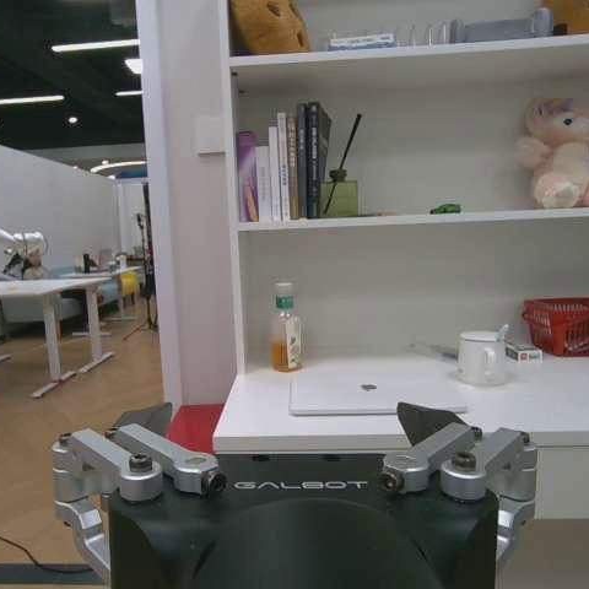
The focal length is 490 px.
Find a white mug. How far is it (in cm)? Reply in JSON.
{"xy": [480, 358], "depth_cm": 95.6}
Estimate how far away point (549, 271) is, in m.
1.270
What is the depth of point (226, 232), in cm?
131.8
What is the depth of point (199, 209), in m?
1.315
